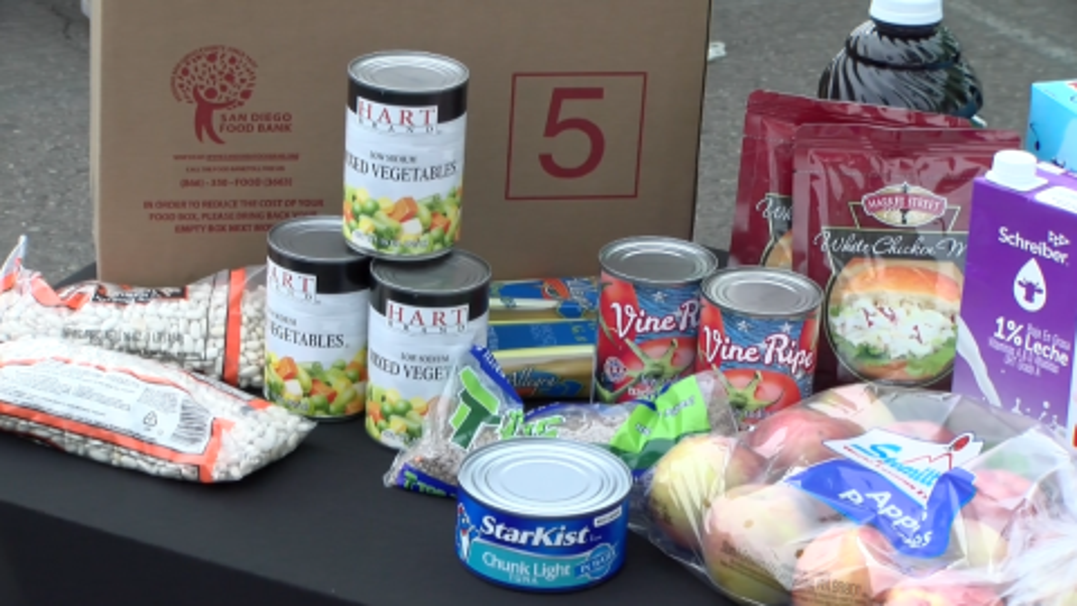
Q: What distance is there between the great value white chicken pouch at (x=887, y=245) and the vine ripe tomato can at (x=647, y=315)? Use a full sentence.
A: In the real scene, the great value white chicken pouch at (x=887, y=245) and the vine ripe tomato can at (x=647, y=315) are separated by 0.6 ft, point to point.
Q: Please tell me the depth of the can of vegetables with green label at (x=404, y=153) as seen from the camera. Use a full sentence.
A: Relative to the camera, the can of vegetables with green label at (x=404, y=153) sits at a depth of 4.4 ft.
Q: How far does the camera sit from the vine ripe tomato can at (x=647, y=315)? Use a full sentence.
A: The camera sees the vine ripe tomato can at (x=647, y=315) at a depth of 4.5 ft.
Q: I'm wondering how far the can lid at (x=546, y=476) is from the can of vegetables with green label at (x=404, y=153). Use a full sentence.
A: A string stretched from the can of vegetables with green label at (x=404, y=153) to the can lid at (x=546, y=476) would measure 0.7 ft.
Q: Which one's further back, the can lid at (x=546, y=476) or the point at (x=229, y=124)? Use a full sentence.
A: When the can lid at (x=546, y=476) and the point at (x=229, y=124) are compared by camera distance, the farther is the point at (x=229, y=124).
